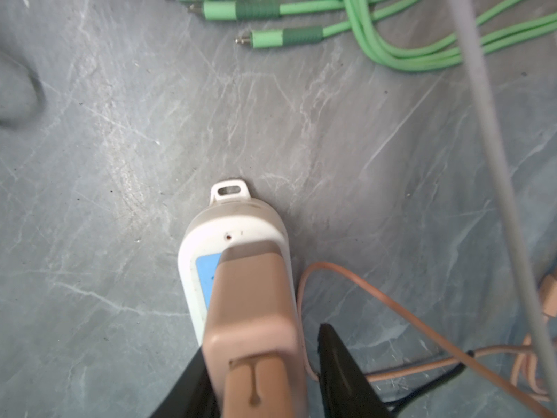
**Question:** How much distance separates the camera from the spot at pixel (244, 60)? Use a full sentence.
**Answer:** The camera sees the spot at pixel (244, 60) at a depth of 4.3 in.

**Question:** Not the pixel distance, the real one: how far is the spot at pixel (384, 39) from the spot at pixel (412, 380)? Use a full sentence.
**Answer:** The real-world distance between the spot at pixel (384, 39) and the spot at pixel (412, 380) is approximately 8.2 in.

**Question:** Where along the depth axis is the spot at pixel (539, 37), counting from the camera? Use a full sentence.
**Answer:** From the lens, the spot at pixel (539, 37) is about 4.6 in away.

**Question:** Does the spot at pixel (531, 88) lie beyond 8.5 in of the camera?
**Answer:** No.

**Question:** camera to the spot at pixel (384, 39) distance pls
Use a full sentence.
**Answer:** In this image, the depth of the spot at pixel (384, 39) is roughly 4.4 in.

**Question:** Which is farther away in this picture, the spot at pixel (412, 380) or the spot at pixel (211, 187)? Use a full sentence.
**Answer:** Out of the spot at pixel (412, 380) and the spot at pixel (211, 187), the one further from the camera is the spot at pixel (412, 380).

